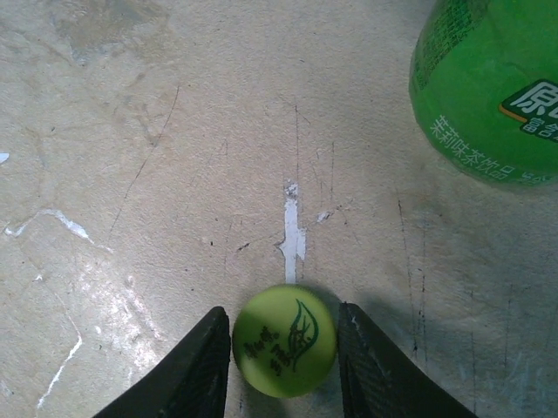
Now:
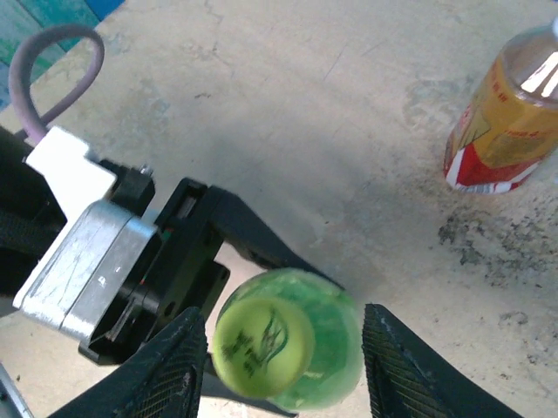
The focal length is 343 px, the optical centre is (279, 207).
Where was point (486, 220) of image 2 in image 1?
out of view
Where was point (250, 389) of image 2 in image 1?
moved
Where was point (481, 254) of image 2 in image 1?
out of view
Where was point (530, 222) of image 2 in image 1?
out of view
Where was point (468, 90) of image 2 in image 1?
out of view
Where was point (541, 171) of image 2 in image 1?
out of view
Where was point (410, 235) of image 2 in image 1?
out of view
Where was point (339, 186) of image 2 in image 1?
out of view
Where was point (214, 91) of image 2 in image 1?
out of view
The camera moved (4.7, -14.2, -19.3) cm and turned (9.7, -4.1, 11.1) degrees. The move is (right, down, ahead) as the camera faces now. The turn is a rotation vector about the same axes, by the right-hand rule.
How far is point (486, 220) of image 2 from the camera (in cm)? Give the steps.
Match in image 1: out of view, so can't triangulate
Estimated depth ≈ 31.8 cm
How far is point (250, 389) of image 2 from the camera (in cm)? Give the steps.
Match in image 1: it moved, so can't triangulate
Estimated depth ≈ 10.5 cm
